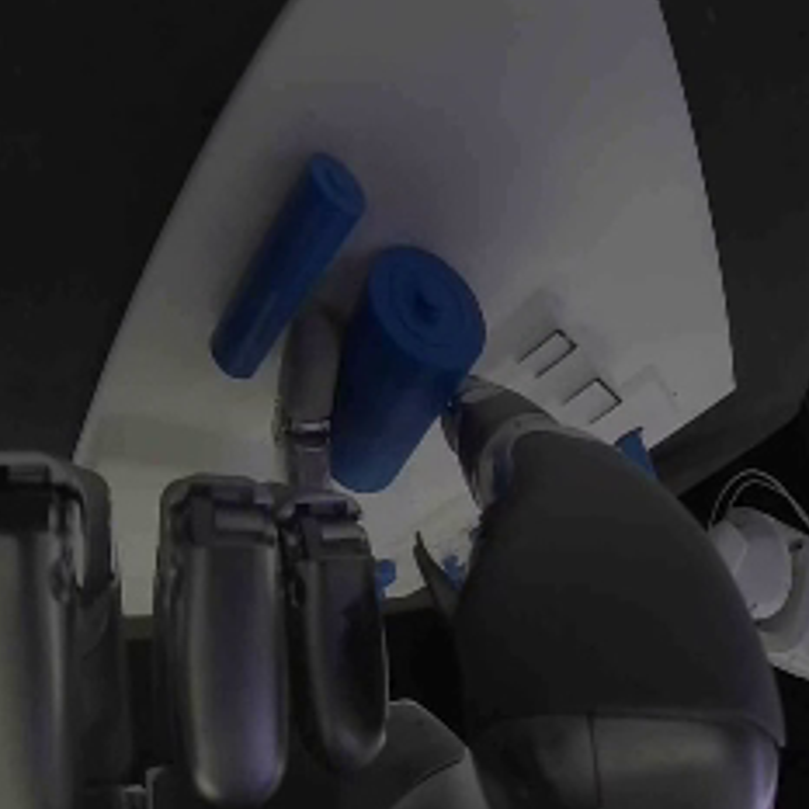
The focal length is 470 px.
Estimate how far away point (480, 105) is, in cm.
9.5
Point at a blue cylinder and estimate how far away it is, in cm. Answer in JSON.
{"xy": [324, 203], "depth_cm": 9.0}
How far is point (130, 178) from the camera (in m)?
0.088
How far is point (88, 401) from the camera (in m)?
0.135
